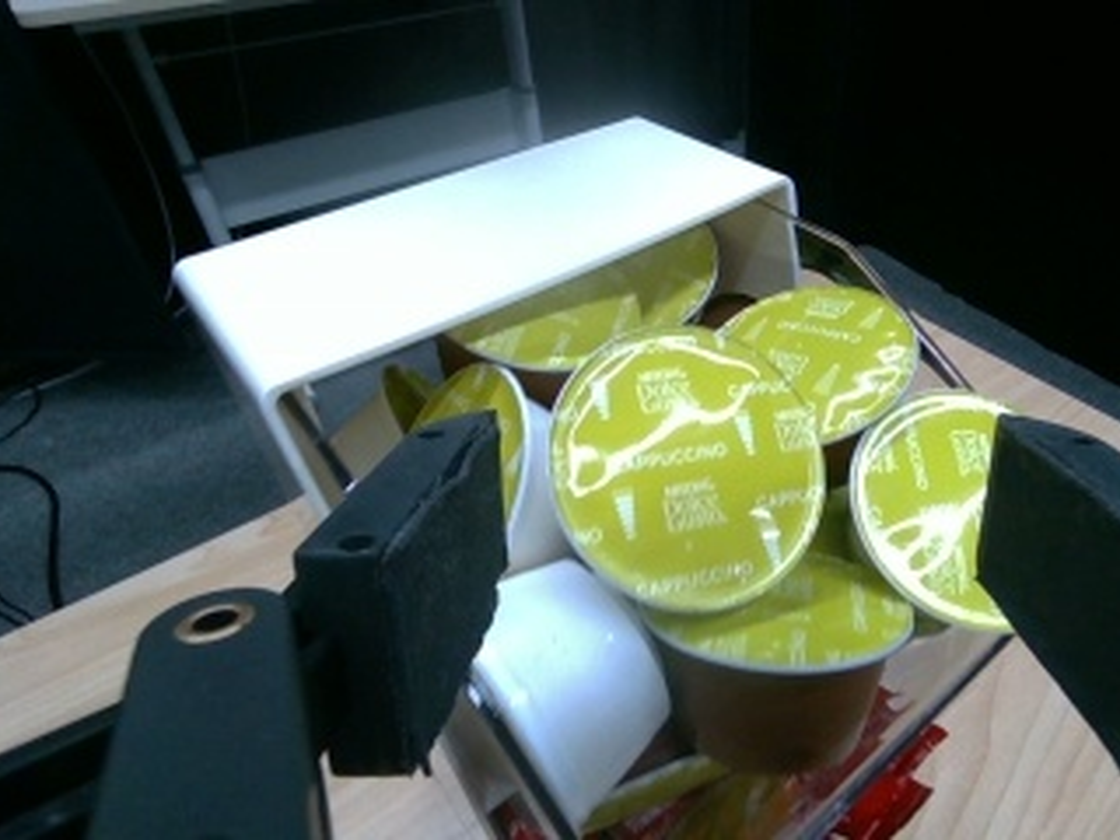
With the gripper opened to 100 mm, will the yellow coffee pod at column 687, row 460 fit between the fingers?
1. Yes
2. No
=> 1
